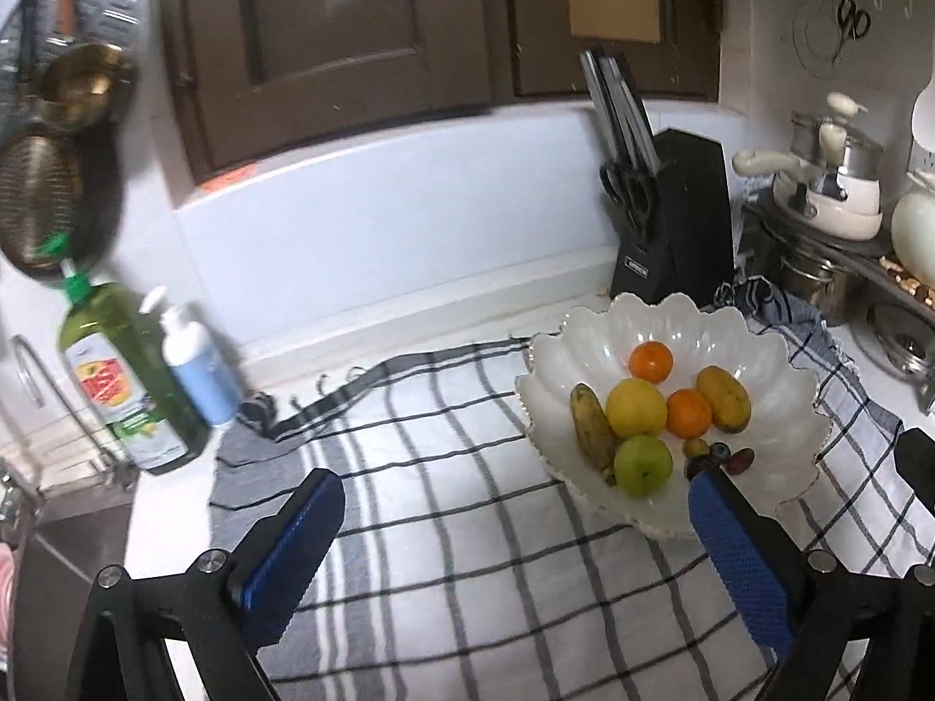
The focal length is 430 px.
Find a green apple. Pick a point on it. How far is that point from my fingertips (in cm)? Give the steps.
Where the fingertips would meet: pixel (515, 463), depth ≈ 13.1 cm
Green apple: pixel (642, 463), depth ≈ 31.2 cm
Forward = object depth - fingertip depth = 31.2 - 13.1 = 18.1 cm
Right of the fingertips ≈ 9.8 cm
Down from the fingertips ≈ 5.2 cm
Distance = √(forward² + right² + down²) = √(18.1² + 9.8² + 5.2²) = 21.2 cm
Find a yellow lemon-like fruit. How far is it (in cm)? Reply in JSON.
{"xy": [634, 404], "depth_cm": 35.3}
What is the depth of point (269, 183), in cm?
36.1
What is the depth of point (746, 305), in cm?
50.8
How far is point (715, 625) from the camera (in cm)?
24.3
